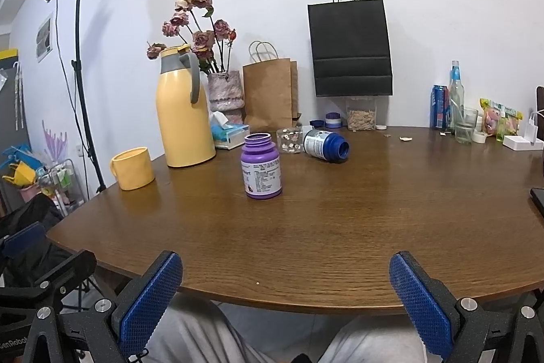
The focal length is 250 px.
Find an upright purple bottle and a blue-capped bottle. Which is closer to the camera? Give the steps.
Upright purple bottle: at (262, 166), depth ≈ 38.0 cm
Blue-capped bottle: at (325, 144), depth ≈ 51.0 cm
Compare the depths: 38.0 < 51.0
Closer: upright purple bottle
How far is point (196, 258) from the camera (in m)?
0.275
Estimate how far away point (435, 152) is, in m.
0.553
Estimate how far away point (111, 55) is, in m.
0.953
